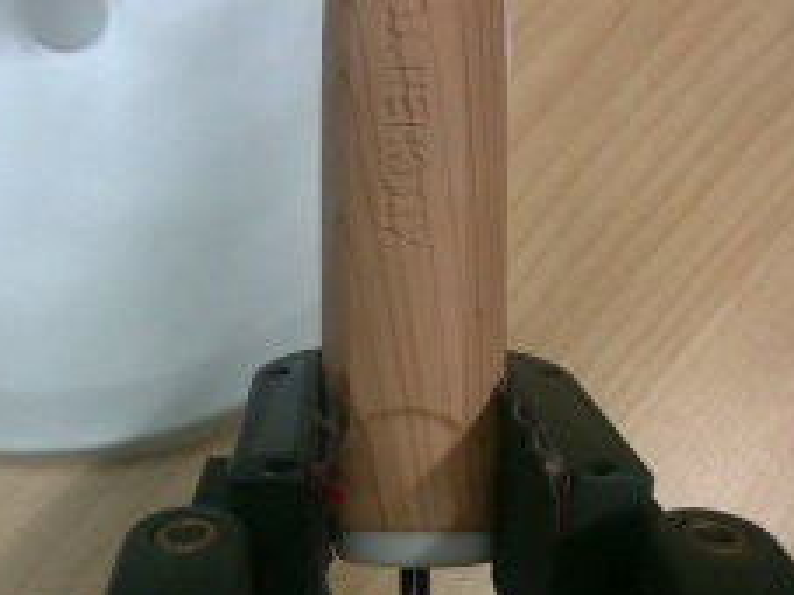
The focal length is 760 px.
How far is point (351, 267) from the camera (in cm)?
9.7
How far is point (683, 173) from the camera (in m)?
0.19
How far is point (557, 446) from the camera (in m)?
0.08
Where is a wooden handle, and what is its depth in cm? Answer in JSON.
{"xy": [414, 22], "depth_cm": 9.3}
